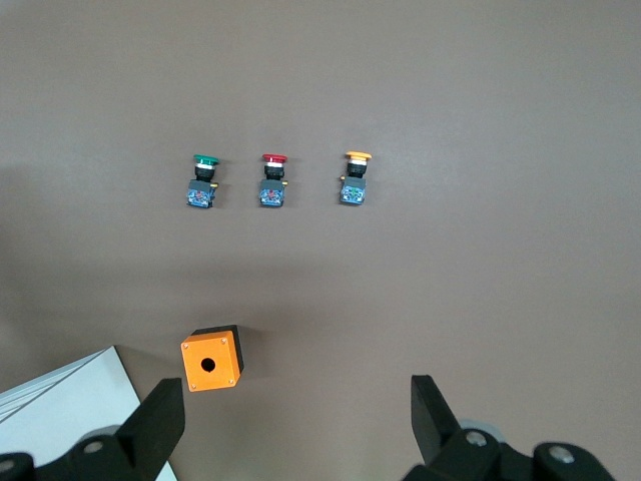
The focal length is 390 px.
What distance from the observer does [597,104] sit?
590mm

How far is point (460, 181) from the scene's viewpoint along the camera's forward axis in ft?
1.995

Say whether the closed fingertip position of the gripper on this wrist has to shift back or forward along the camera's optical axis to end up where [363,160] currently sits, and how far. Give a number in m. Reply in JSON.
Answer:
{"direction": "forward", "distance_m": 0.419}

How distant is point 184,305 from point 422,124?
1.569 ft

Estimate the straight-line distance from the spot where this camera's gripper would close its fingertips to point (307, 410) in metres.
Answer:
0.539

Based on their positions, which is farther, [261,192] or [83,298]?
[83,298]

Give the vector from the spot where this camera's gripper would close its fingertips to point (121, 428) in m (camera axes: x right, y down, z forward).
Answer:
(-0.050, -0.003, -0.047)

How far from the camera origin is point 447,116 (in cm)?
59.7

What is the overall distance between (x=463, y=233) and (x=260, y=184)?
1.087 feet

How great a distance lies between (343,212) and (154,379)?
0.423m

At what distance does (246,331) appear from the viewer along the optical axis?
2.102 ft

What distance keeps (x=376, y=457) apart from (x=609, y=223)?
0.542 meters

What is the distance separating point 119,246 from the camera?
2.063 feet

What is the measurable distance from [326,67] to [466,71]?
215 millimetres

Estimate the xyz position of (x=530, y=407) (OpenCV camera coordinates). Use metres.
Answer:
(0.349, 0.278, 0.646)

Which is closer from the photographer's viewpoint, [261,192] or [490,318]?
[261,192]

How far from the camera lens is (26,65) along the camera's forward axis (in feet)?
1.967

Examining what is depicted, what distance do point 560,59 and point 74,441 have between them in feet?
2.846

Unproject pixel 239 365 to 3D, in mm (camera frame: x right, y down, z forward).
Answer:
(-133, 198, 622)

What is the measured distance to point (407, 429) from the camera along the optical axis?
65.4cm

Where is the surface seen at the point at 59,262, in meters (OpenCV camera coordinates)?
(-0.434, 0.033, 0.633)

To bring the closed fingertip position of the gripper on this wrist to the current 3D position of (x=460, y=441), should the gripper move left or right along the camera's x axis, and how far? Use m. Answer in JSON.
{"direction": "right", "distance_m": 0.048}

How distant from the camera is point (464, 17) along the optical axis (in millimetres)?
580

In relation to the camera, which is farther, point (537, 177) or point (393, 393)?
point (393, 393)

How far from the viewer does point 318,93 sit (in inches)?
23.51
